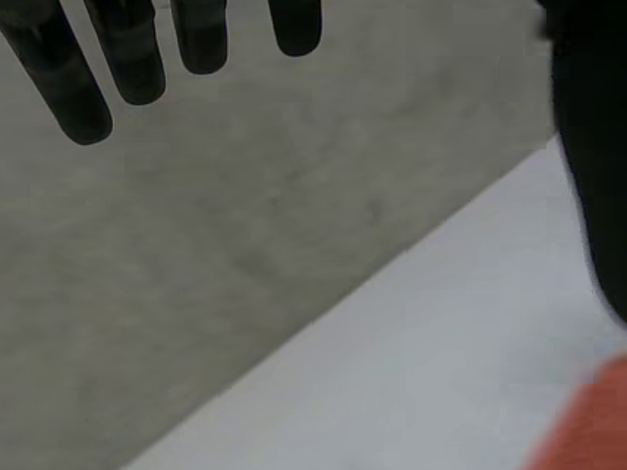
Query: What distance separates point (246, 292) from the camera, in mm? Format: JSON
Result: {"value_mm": 702}
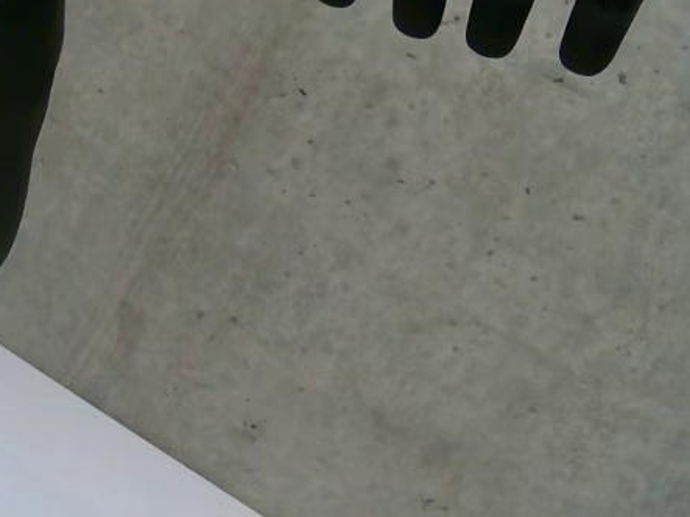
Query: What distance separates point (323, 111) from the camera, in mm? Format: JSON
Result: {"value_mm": 672}
